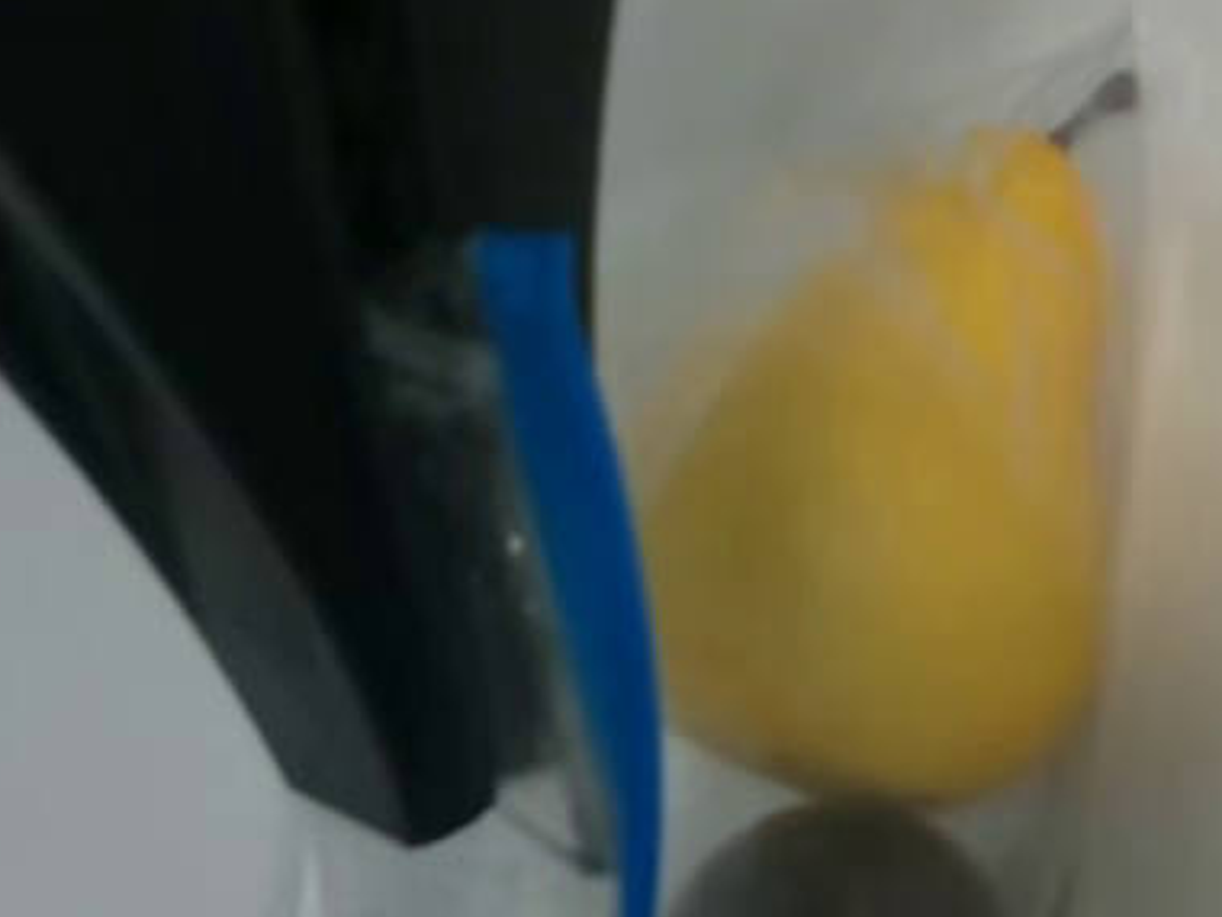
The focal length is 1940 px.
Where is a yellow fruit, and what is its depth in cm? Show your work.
Position in the image: (876, 503)
Edge pixels: (868, 789), (875, 190)
Span in pixels = √((875 - 868)² + (789 - 190)²) = 599 px
Physical span ≈ 6.9 cm
Distance from the camera = focal length × physical span / span in pixels = 1940 × 6.9 / 599 = 22.3 cm
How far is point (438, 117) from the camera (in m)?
0.108
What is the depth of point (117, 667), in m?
0.443
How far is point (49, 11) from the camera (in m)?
0.092
